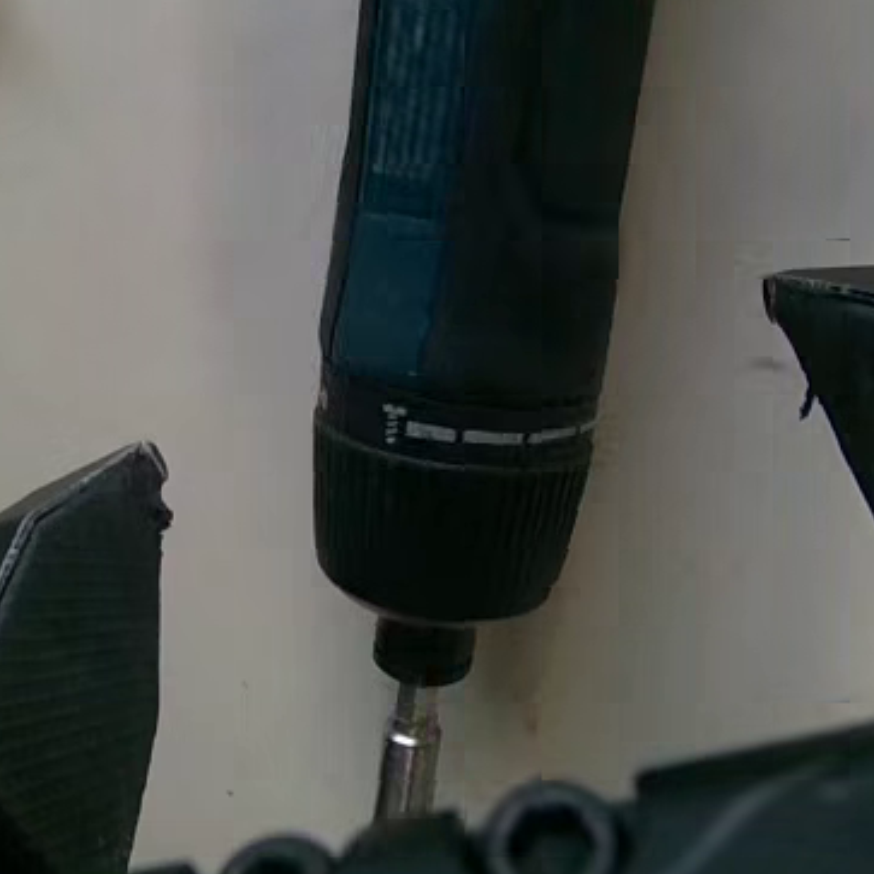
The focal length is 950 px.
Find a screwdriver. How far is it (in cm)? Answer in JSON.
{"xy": [497, 140], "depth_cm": 12.0}
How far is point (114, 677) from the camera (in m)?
0.08
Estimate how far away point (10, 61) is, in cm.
18.3
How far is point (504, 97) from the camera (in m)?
0.12
